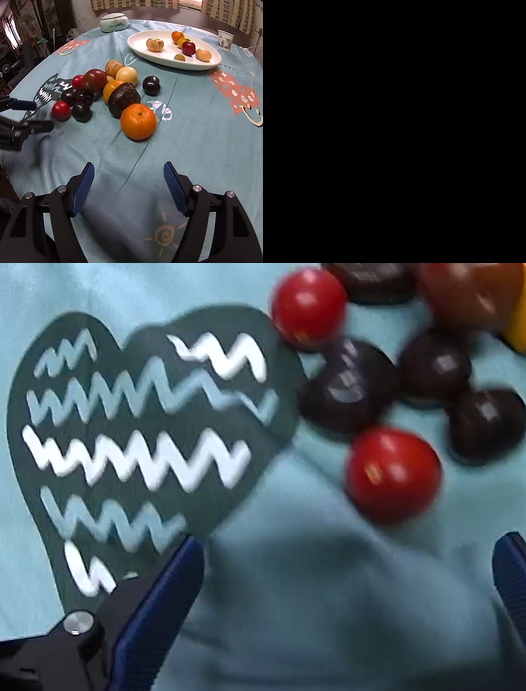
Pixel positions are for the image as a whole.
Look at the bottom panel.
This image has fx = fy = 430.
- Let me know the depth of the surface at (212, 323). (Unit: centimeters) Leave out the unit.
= 17.2
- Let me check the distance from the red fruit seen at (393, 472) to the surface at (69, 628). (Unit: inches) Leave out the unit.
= 3.8
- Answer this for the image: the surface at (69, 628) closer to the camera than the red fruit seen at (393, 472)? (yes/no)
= yes
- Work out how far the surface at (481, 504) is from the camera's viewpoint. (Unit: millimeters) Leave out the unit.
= 136
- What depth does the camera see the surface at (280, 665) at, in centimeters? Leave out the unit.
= 13.2
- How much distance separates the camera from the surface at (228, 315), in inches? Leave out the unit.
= 6.8
